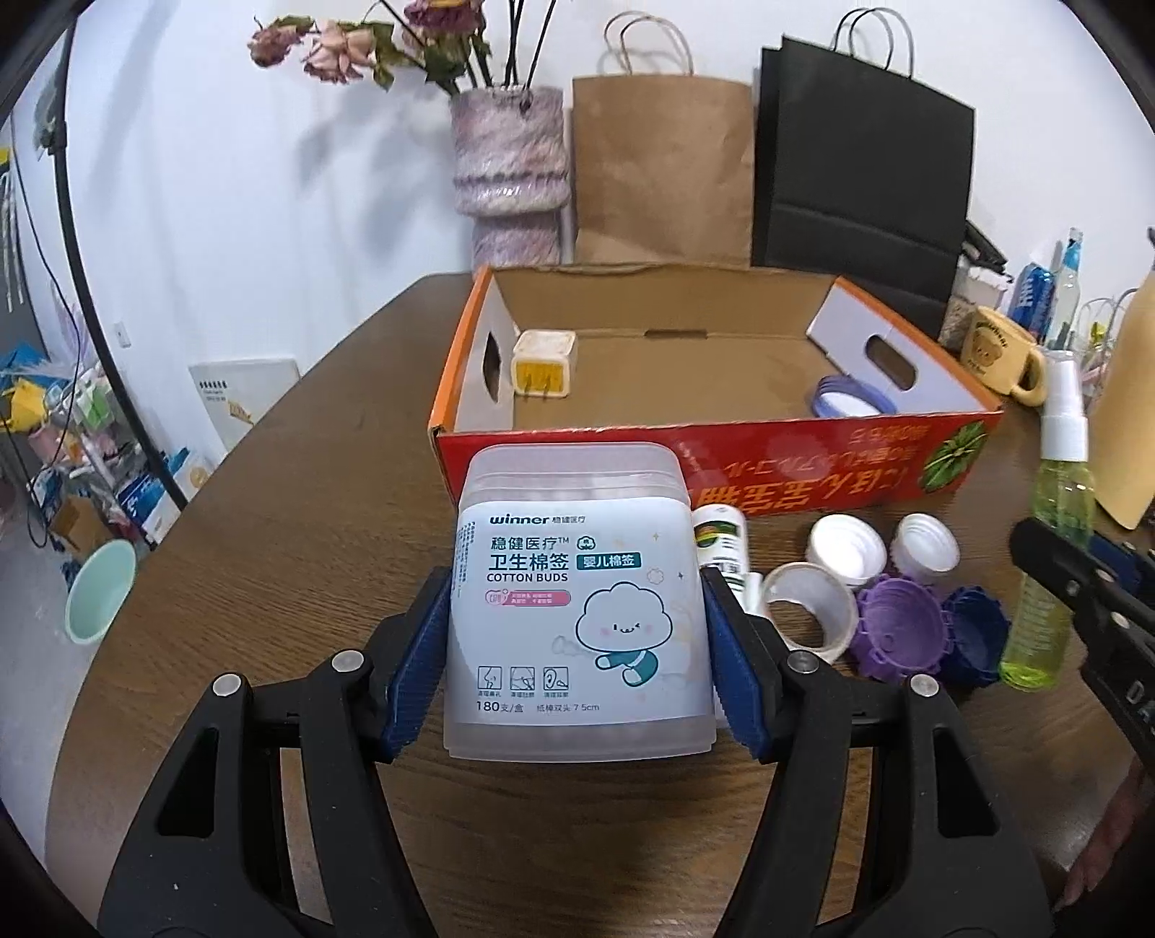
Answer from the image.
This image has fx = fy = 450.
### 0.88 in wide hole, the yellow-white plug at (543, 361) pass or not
nope

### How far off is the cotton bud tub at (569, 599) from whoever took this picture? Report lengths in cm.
9.6 cm

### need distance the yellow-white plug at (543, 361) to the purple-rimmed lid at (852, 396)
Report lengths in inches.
9.6 in

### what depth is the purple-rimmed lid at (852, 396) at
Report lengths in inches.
12.0 in

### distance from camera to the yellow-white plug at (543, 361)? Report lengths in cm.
28.4 cm

